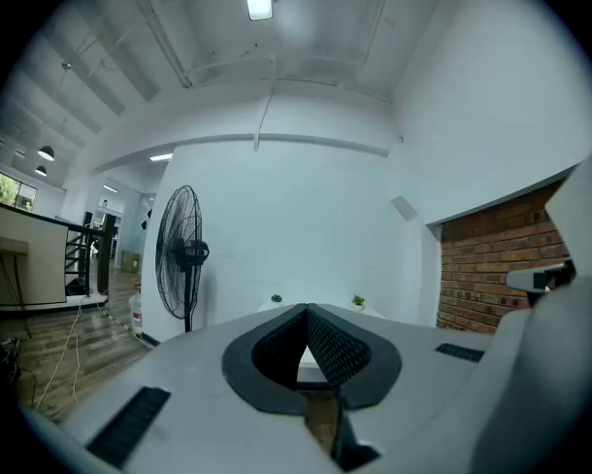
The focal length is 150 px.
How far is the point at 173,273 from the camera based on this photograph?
2.587ft

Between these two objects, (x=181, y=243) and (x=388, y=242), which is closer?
(x=181, y=243)

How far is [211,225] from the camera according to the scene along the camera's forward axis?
40.84 inches

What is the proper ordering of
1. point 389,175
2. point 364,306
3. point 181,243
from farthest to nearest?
1. point 389,175
2. point 364,306
3. point 181,243

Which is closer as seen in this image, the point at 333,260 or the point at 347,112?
the point at 333,260

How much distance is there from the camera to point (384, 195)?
1.076 m

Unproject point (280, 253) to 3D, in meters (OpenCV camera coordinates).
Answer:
(-0.104, 0.118, 1.006)

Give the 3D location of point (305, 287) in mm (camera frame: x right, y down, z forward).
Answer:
(61, 348, 968)

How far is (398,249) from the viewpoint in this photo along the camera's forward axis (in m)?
1.000

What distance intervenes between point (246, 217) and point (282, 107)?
45.94 inches

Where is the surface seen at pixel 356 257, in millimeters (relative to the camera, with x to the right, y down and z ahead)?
(434, 152, 998)

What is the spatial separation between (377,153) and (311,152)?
62.3cm

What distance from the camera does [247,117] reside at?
1.147m

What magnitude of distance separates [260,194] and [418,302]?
139.6cm

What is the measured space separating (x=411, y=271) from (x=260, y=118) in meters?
1.838

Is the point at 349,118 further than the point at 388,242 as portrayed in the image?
Yes

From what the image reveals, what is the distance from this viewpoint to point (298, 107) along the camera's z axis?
3.816ft

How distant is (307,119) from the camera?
3.714 ft

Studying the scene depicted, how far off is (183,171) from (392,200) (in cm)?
187.0

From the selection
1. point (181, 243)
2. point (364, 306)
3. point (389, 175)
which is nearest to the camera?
point (181, 243)

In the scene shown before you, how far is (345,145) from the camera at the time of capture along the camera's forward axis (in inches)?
44.32

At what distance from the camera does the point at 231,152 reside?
1.143 meters

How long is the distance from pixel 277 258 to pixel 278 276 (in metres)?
0.120
